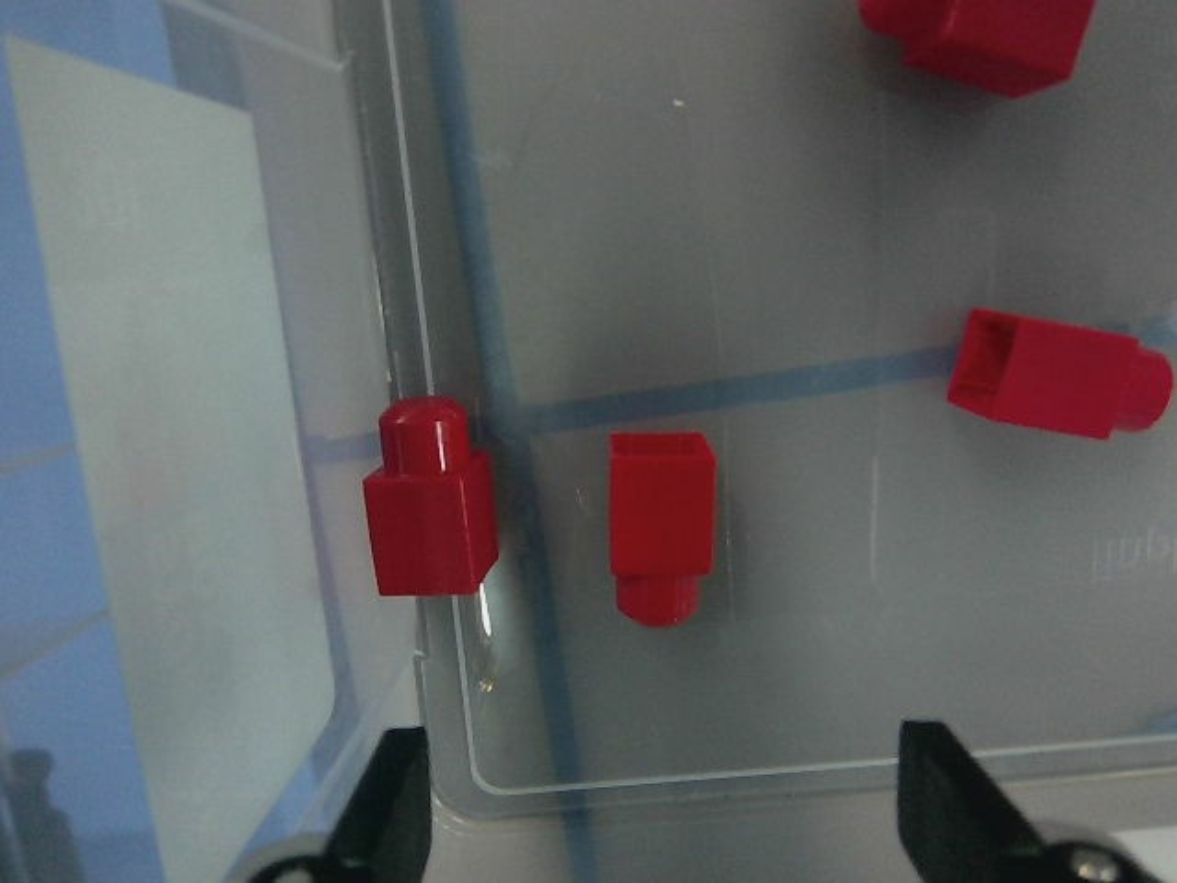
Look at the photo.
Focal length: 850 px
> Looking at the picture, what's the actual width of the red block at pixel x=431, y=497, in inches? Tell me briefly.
About 1.6 inches across.
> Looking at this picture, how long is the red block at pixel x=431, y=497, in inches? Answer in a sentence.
I'd guess 2.3 inches.
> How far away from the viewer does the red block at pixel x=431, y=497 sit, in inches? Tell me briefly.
Roughly 9.8 inches from the viewpoint.
